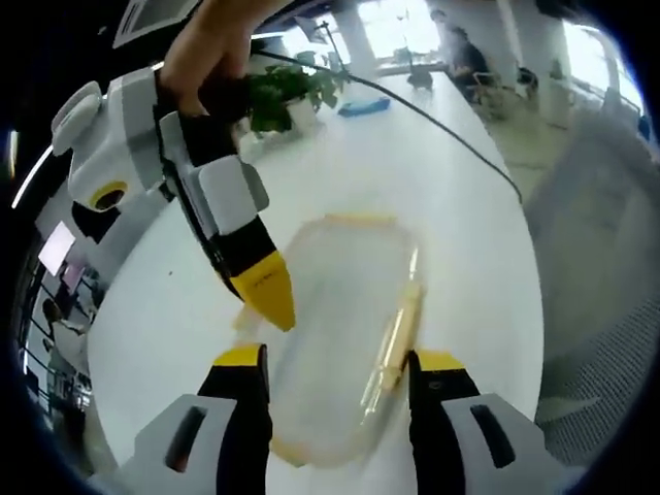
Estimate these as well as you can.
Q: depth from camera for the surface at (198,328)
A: Around 251mm.
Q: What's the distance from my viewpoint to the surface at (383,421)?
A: The depth is 129mm.
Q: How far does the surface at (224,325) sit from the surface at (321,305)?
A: 135mm
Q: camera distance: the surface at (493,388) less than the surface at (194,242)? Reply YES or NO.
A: YES
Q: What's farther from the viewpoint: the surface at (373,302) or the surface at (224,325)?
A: The surface at (224,325) is the farther one.
